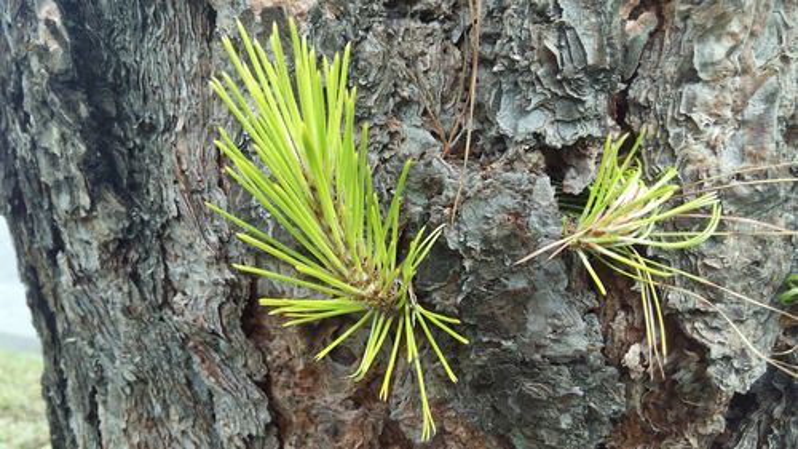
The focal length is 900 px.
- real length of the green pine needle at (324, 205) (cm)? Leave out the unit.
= 19.0
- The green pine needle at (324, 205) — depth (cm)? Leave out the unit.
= 37.4
